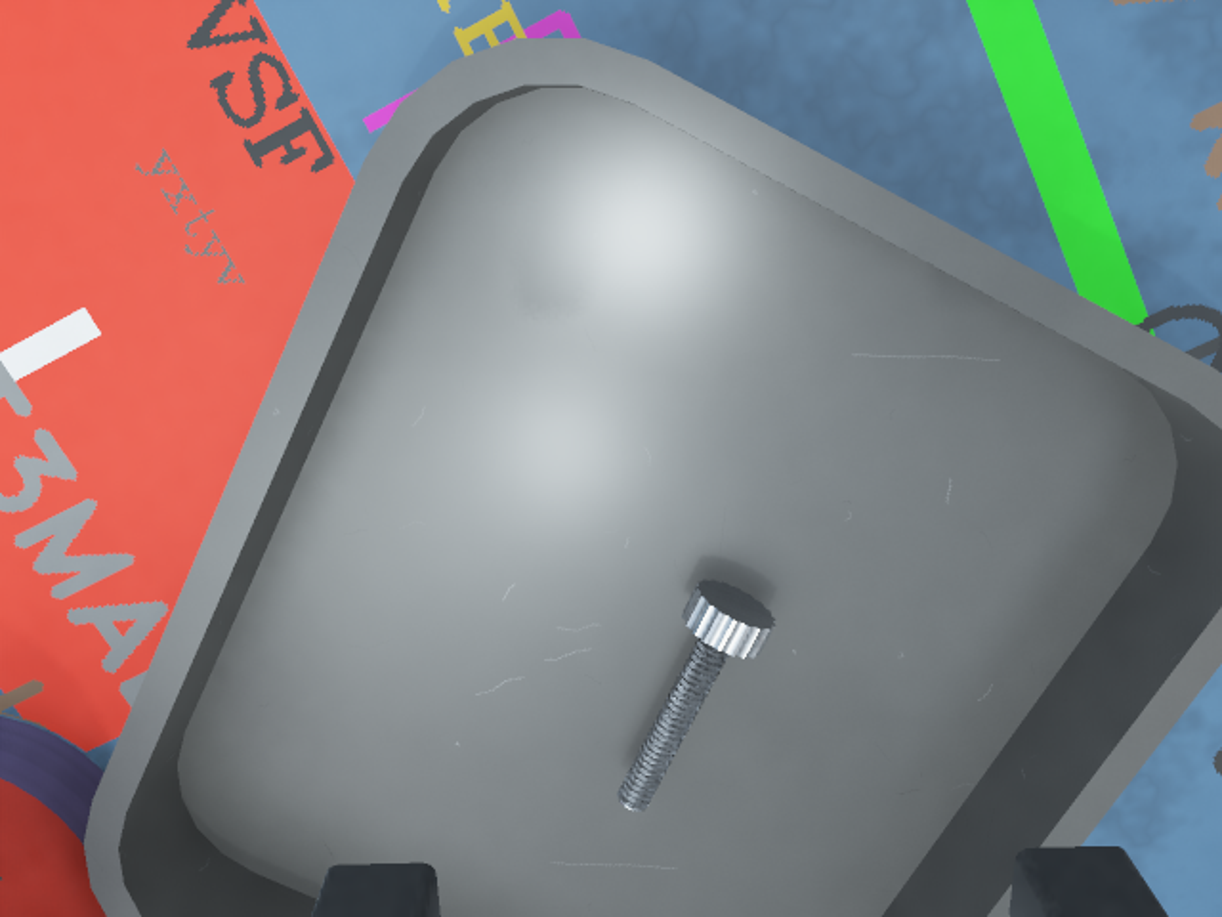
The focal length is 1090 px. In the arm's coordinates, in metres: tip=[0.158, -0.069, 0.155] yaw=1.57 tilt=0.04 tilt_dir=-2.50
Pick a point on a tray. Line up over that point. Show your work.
Tray: at (632, 444)
Going straight down, the gripper lands at: (679, 488)
Offset right in the image ≈ -0.010 m
Offset up in the image ≈ 0.011 m
Image right, in the arm's axes = (cos(yaw), sin(yaw)) = (cos(1.57), sin(1.57)) = (0.001, 1.000)
Image up, in the arm's axes = (-sin(yaw), cos(yaw)) = (-1.000, 0.001)
Move = offset right × image right + offset up × image up = -0.010 × (0.001, 1.000) + 0.011 × (-1.000, 0.001) = (-0.011, -0.010) m
Target = tip + move = (0.158, -0.069) + (-0.011, -0.010) = (0.147, -0.079) m
Distance to move = √((-0.011)² + (-0.010)²) = 0.015 m
Lined up to begin with (within 0.02 m)? 0.015 < 0.02, so yes
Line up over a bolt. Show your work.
Bolt: at (720, 635)
Going straight down, the gripper lands at: (679, 488)
Offset right in the image ≈ 0.008 m
Offset up in the image ≈ -0.026 m
Image right, in the arm's axes = (cos(yaw), sin(yaw)) = (cos(1.57), sin(1.57)) = (0.001, 1.000)
Image up, in the arm's axes = (-sin(yaw), cos(yaw)) = (-1.000, 0.001)
Move = offset right × image right + offset up × image up = 0.008 × (0.001, 1.000) + (-0.026) × (-1.000, 0.001) = (0.026, 0.008) m
Target = tip + move = (0.158, -0.069) + (0.026, 0.008) = (0.184, -0.061) m
Distance to move = √(0.026² + 0.008²) = 0.027 m
Lined up to begin with (within 0.02 m)? 0.027 ≥ 0.02, so no
